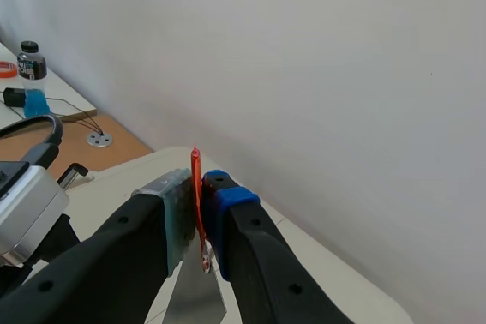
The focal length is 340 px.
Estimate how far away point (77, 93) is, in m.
1.17
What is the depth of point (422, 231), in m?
0.61
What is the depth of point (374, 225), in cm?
67.2
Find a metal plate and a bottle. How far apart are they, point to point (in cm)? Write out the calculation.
Metal plate: at (96, 140), depth ≈ 102.6 cm
Bottle: at (32, 63), depth ≈ 88.3 cm
Offset in the image plane ≈ 22.4 cm
Depth offset = 102.6 − 88.3 = 14.3 cm
Distance = √(offset in the image plane² + depth offset²) = √(22.4² + 14.3²) = 26.6 cm
